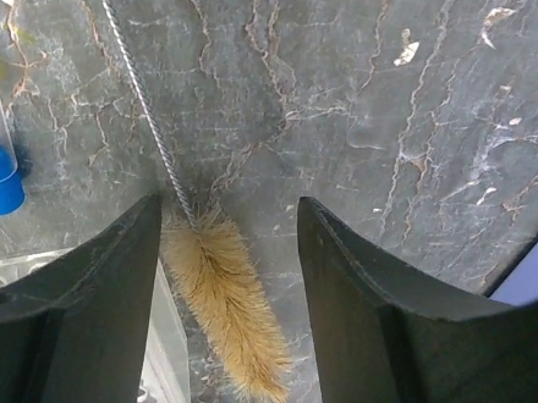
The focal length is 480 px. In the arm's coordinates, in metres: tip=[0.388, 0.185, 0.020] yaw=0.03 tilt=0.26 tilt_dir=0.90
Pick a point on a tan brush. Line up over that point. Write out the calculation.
Tan brush: pixel (204, 250)
Going straight down, the gripper lands at: (223, 192)
Gap right in the image ≈ -0.008 m
Gap up in the image ≈ -0.026 m
Image right, in the arm's axes = (cos(yaw), sin(yaw)) = (cos(0.03), sin(0.03)) = (1.000, 0.030)
Image up, in the arm's axes = (-sin(yaw), cos(yaw)) = (-0.030, 1.000)
Move = gap right × image right + gap up × image up = -0.008 × (1.000, 0.030) + (-0.026) × (-0.030, 1.000) = (-0.007, -0.026) m
Target = tip + move = (0.388, 0.185) + (-0.007, -0.026) = (0.381, 0.159) m
Length of the move = √((-0.007)² + (-0.026)²) = 0.027 m
Already lined up (within 0.02 m)? 0.027 ≥ 0.02, so no
